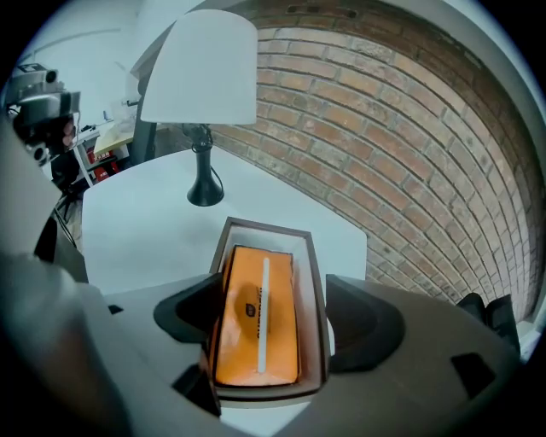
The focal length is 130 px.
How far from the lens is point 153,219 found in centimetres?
23.2

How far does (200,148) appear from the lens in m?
0.22

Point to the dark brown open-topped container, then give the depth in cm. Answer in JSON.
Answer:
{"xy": [317, 294], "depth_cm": 13.2}

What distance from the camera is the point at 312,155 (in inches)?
15.39

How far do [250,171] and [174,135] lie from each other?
84.7 centimetres

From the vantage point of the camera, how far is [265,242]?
178mm

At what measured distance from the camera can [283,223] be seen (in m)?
0.33

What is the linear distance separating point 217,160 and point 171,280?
46.4 cm

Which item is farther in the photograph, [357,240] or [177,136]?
[177,136]

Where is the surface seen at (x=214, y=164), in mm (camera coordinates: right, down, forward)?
(-229, -195, 457)

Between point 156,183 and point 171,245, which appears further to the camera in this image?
point 156,183

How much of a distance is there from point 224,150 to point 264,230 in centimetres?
55.5

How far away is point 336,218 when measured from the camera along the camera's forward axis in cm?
41.9

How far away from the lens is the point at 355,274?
0.900 feet

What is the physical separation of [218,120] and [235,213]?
0.21 m

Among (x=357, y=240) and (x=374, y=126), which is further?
(x=357, y=240)

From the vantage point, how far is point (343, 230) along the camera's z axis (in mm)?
382

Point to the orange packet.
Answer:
[255, 329]

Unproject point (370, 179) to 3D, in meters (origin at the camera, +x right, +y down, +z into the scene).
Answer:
(0.292, -0.106, 0.330)
